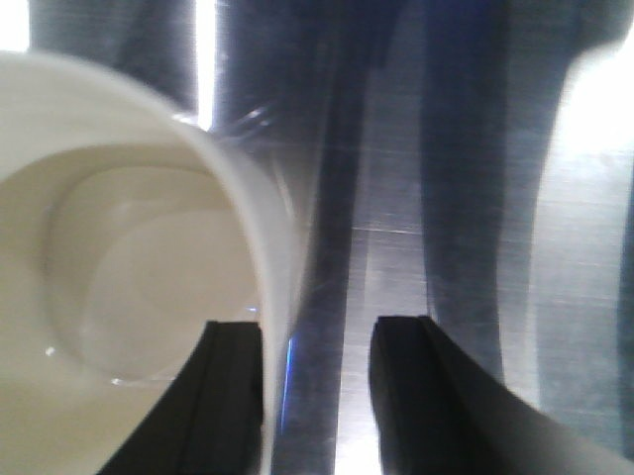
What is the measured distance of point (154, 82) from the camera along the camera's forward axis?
201 mm

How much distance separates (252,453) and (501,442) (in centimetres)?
3.7

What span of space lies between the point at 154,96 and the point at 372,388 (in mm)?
145

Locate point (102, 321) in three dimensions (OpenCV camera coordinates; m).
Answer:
(-0.089, 0.042, 0.206)

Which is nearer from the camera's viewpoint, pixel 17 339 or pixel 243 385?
pixel 243 385

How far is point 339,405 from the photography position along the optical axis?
0.641 ft

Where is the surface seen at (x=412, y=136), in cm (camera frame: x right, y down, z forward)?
(3.8, -3.4, 19.3)

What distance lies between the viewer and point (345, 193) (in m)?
0.195

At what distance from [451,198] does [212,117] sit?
0.330 ft

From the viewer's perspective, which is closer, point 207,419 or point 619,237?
point 207,419

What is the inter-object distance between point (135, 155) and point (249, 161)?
0.042m

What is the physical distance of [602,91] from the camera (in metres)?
0.186

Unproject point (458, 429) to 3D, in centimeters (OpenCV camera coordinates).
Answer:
(2.0, 3.0, 7.1)

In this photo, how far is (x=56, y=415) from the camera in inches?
7.05

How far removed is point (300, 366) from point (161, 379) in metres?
0.056

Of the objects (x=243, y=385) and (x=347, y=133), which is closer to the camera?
(x=243, y=385)

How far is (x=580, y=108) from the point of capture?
0.187 m

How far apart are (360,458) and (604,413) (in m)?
0.095

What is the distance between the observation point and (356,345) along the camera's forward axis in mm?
195

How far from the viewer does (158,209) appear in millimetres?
197

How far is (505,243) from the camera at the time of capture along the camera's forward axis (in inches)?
7.49
